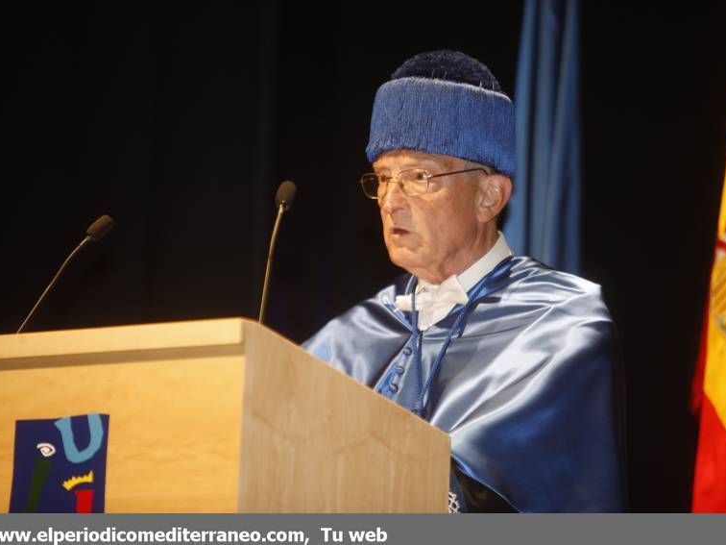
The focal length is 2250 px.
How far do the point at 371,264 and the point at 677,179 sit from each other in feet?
5.49

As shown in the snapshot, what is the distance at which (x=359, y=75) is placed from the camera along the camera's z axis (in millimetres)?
9219

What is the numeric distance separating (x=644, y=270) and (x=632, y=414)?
0.52 m

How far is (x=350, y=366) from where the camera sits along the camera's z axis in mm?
7402

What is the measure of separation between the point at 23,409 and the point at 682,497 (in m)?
3.90

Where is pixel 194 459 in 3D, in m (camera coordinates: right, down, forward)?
(-0.29, 0.32, 3.85)

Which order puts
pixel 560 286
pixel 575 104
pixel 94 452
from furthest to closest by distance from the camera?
pixel 575 104
pixel 560 286
pixel 94 452

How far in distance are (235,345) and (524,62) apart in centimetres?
486

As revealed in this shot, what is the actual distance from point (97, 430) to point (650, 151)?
430 centimetres

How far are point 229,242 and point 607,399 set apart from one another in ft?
10.8

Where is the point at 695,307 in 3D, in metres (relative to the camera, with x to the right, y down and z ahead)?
(1.17, 0.12, 7.88)

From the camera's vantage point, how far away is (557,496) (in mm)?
5904

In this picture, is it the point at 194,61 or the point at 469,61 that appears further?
the point at 194,61

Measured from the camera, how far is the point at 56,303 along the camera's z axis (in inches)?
377

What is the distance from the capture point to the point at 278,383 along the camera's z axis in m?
3.90

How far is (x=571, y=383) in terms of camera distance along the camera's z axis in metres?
6.26

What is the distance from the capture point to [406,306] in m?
7.38

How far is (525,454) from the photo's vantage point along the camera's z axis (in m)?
5.93

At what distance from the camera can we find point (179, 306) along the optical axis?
9396mm

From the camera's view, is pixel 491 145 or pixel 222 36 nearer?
pixel 491 145

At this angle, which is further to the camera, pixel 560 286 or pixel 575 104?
pixel 575 104

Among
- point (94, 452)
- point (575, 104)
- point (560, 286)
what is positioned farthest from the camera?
point (575, 104)

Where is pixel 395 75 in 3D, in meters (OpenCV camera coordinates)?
(0.11, -0.65, 7.41)
